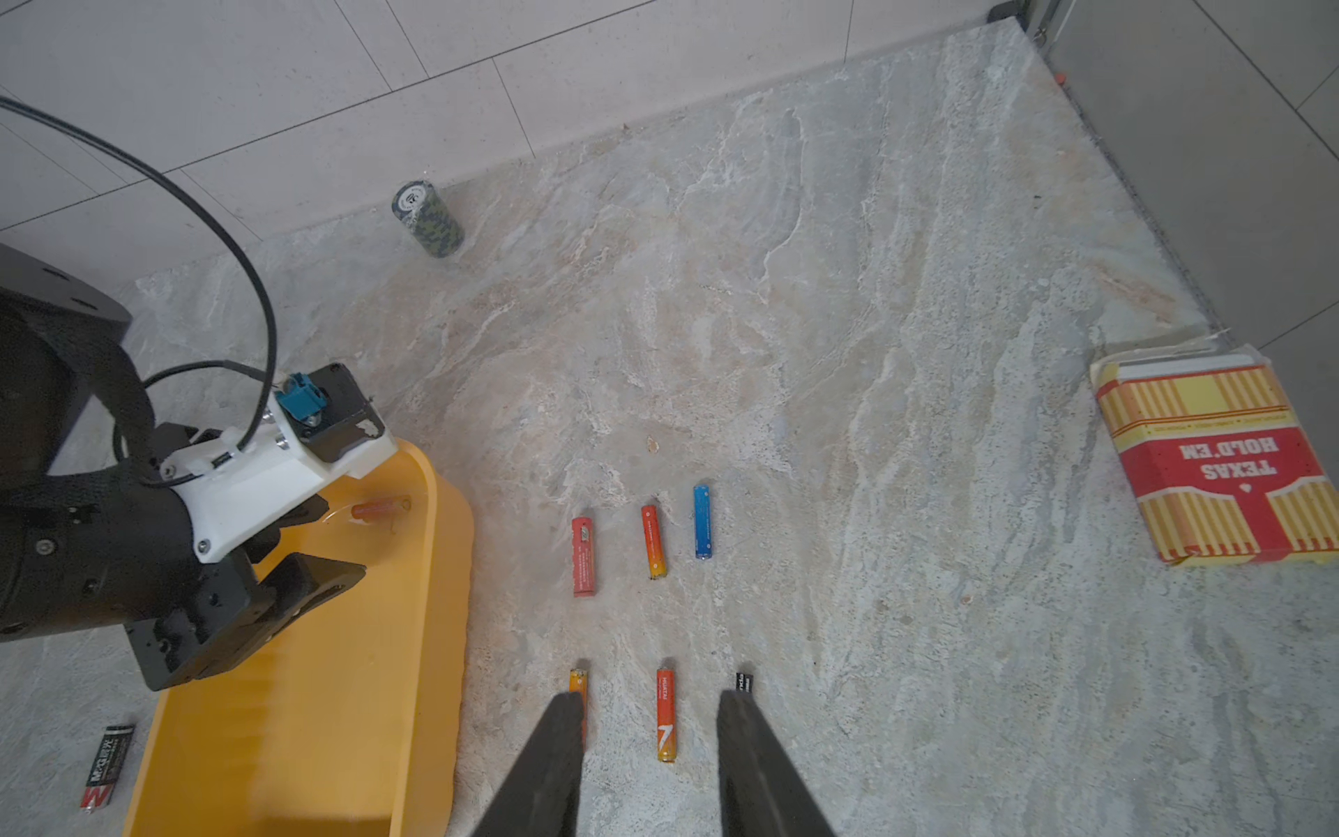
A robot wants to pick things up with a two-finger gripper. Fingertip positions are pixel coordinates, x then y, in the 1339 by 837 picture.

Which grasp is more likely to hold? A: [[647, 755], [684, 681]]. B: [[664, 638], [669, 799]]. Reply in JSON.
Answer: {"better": "B", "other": "slips"}

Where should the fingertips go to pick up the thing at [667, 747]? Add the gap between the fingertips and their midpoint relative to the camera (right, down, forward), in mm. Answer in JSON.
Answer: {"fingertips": [[666, 791], [669, 644]], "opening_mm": 70, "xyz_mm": [11, 146, 272]}

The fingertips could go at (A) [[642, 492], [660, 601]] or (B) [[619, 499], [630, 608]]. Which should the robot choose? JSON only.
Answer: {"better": "A", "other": "misses"}

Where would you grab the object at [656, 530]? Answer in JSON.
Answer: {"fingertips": [[633, 548], [679, 538]]}

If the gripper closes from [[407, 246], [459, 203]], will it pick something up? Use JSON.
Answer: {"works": true}

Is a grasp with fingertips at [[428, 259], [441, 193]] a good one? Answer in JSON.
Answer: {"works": true}

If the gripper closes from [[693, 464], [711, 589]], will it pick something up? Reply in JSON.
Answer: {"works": true}

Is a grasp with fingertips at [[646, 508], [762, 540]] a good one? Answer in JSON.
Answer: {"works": false, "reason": "blocked"}

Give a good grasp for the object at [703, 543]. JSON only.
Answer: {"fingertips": [[699, 465], [709, 588]]}

